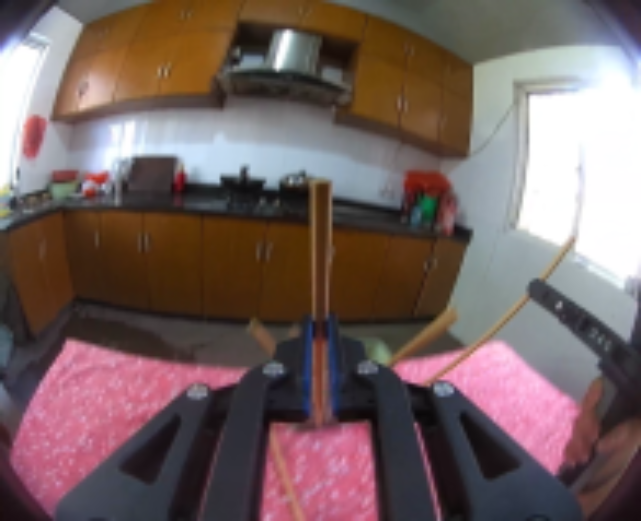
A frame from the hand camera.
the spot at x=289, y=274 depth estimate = 4.9ft
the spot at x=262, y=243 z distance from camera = 4.5ft
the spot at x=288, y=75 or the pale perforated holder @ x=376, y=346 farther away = the spot at x=288, y=75
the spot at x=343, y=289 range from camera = 5.3ft
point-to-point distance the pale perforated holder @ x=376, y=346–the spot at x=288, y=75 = 5.0ft
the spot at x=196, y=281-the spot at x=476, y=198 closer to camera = the spot at x=196, y=281
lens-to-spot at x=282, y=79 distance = 3.9ft
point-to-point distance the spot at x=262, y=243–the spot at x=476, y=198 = 5.5ft
